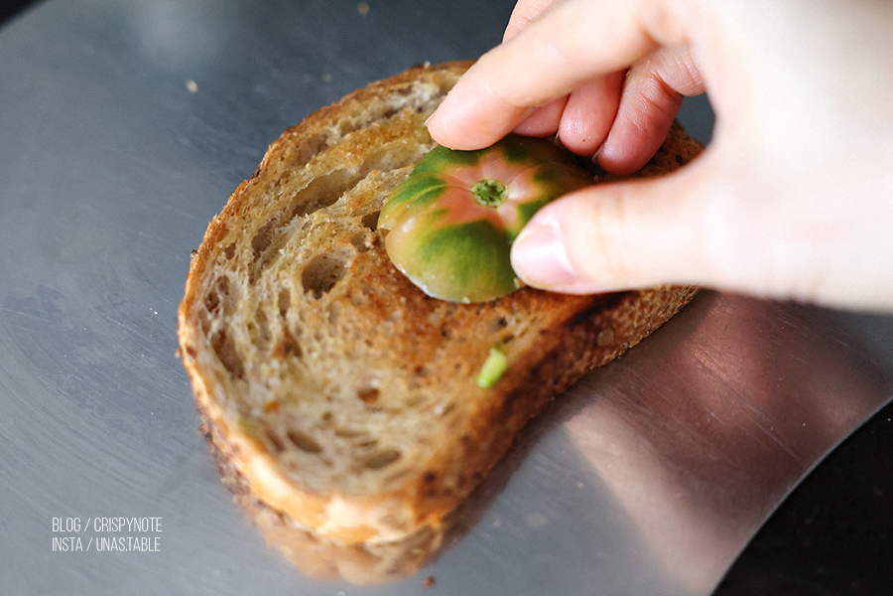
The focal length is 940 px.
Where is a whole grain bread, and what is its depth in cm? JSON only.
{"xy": [369, 345], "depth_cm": 21.2}
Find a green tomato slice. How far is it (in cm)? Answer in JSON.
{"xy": [473, 215], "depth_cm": 20.6}
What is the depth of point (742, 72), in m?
0.17
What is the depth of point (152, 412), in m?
0.23
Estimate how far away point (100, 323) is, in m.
0.25
